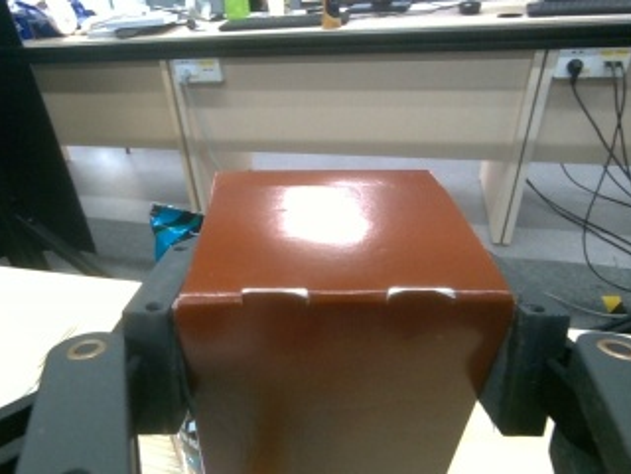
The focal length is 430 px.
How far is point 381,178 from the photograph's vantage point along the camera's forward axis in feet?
0.35

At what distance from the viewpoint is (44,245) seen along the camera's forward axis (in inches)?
53.92

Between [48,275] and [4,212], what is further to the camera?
[4,212]

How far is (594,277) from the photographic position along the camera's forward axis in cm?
142.3

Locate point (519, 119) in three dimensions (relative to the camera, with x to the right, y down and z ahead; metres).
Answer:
(0.607, -0.351, 1.328)

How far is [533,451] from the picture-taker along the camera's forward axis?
12.23 inches

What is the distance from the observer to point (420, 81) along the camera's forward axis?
4.341 feet

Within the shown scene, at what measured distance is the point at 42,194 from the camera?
125.1 cm

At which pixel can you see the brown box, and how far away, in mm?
[340,297], 69 mm

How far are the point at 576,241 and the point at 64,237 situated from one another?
5.771 feet

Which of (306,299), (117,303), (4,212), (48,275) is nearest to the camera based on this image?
(306,299)

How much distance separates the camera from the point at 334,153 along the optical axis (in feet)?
4.95

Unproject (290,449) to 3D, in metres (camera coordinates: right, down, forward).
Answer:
(-0.005, 0.044, 0.089)

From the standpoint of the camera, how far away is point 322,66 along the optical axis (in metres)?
1.35

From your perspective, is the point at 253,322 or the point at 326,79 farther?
the point at 326,79

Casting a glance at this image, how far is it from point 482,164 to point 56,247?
1726mm

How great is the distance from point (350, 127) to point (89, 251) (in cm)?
96.5

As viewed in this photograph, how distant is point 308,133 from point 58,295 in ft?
3.72
